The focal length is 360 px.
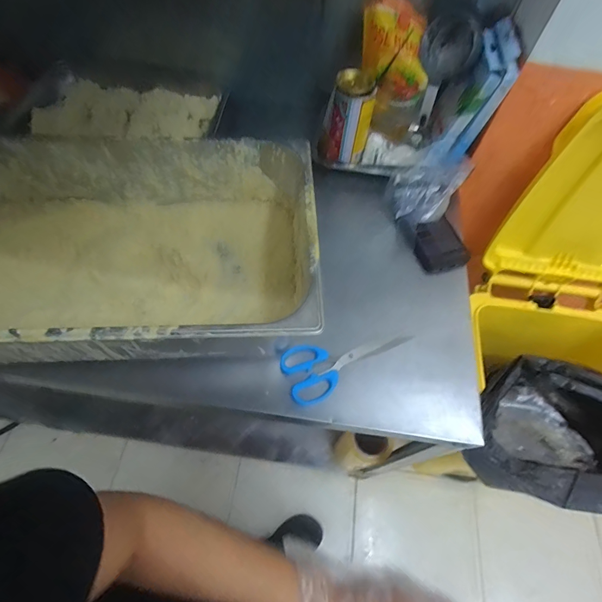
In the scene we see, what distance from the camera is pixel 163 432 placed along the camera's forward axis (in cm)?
112.7

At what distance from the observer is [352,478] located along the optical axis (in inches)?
44.99

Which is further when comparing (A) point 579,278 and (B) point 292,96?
(A) point 579,278

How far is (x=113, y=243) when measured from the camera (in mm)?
588

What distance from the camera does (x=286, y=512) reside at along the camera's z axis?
1.10 metres

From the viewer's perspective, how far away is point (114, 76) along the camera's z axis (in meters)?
0.78

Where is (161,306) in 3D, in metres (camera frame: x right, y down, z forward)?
(-0.206, 0.008, 0.528)

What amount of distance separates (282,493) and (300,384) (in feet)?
2.53

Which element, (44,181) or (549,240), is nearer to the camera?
(44,181)

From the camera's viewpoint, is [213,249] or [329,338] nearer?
[329,338]

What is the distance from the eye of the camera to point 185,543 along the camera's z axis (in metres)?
0.32

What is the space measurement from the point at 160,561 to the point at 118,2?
0.91m

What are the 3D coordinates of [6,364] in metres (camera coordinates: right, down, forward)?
(-0.408, 0.088, 0.495)

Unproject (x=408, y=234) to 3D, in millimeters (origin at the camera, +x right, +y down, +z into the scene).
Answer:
(185, -115, 618)

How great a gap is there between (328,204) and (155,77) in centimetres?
57.0

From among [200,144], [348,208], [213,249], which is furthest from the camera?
[348,208]

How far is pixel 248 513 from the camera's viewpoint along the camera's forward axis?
1.09m

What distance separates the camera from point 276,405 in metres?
0.49

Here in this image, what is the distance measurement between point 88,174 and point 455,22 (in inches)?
24.94

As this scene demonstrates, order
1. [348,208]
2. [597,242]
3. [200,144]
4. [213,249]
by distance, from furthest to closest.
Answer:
[597,242], [348,208], [213,249], [200,144]

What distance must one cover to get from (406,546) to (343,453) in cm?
39.0

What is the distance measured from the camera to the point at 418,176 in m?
0.62

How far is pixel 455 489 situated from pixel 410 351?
33.72 inches
